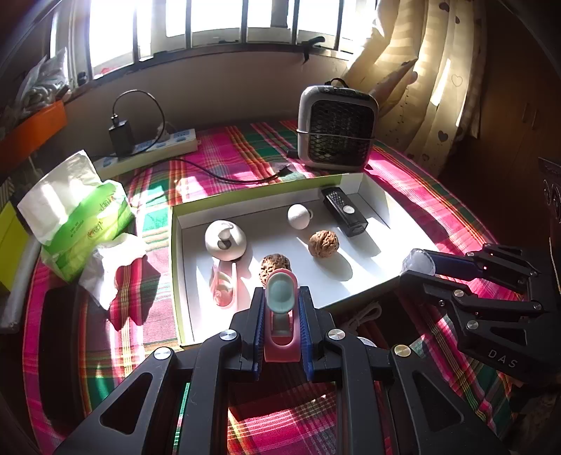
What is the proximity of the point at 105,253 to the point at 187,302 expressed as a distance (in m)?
0.11

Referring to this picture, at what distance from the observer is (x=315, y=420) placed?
0.370 ft

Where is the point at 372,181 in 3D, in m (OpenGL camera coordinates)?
(0.118, 0.073, -0.252)

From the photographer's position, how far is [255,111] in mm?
516

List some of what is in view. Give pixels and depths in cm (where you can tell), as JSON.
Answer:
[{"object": "power strip", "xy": [147, 148], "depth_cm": 32.9}, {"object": "small heater", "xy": [336, 127], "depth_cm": 27.3}, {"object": "white dome", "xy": [225, 240], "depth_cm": 19.5}, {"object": "tissue pack", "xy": [76, 217]}, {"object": "white tray", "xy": [371, 279]}]

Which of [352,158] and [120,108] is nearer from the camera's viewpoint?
[352,158]

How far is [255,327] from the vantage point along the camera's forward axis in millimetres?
85

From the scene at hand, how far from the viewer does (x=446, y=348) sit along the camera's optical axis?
0.467ft

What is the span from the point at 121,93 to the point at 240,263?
0.54 metres

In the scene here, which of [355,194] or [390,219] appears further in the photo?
[355,194]

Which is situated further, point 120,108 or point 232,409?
point 120,108

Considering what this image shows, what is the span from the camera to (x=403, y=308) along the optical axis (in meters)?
0.18

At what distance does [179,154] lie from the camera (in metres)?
0.36

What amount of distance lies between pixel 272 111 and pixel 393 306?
1.858 ft

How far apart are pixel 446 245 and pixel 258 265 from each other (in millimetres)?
252

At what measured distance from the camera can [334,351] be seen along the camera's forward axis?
72mm

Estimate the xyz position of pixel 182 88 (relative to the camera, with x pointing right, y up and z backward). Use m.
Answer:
(-0.244, 0.372, -0.401)

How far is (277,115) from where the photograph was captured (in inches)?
21.46
